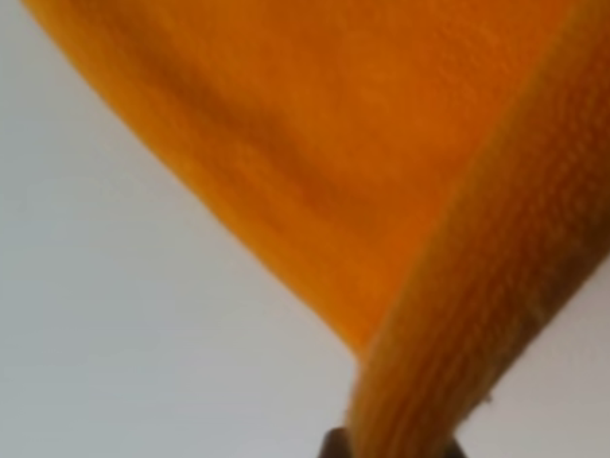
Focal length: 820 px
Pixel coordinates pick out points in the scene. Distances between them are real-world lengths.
distance between pixel (15, 247) and pixel (175, 155): 108mm
true distance pixel (201, 330) to pixel (228, 148): 79mm
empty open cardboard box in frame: no
pixel (139, 208) or the towel at (361, 138) nearer camera: the towel at (361, 138)
